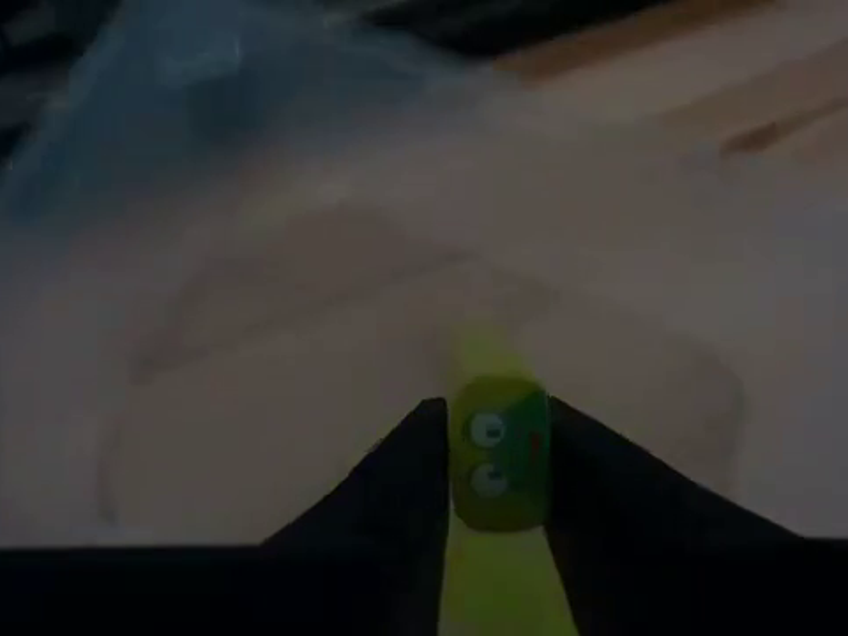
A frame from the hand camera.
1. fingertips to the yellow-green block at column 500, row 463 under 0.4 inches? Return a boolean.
false
